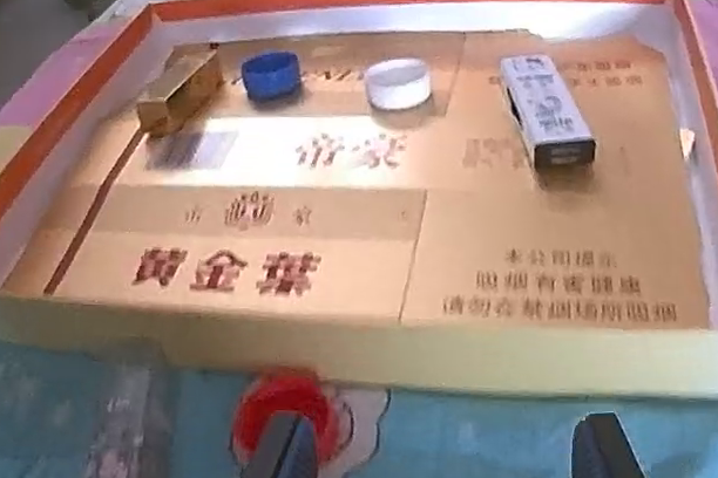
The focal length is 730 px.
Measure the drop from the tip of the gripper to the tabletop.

7 cm

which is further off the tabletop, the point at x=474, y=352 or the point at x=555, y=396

The point at x=474, y=352

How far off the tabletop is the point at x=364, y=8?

2 cm

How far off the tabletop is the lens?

18 cm

